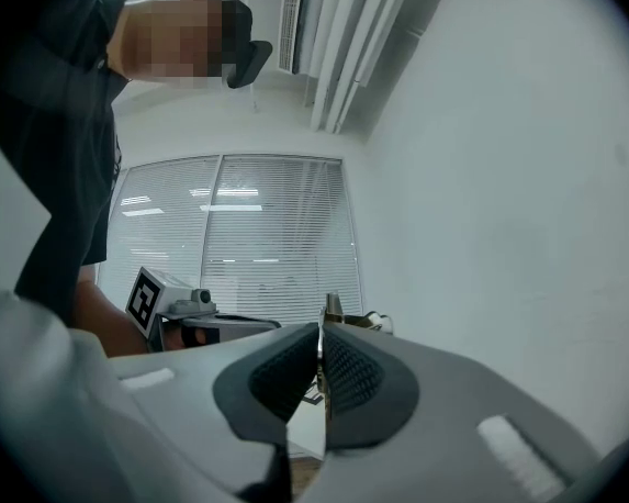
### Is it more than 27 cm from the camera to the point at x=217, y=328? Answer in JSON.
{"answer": false}

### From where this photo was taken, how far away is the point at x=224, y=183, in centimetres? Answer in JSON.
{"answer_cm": 115.6}

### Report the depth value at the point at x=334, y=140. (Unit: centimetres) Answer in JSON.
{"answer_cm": 143.0}

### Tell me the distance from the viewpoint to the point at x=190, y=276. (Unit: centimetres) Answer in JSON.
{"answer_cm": 97.1}

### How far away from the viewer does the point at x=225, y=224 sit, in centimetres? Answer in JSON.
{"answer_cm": 109.6}

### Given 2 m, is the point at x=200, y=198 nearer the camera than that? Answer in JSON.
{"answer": true}

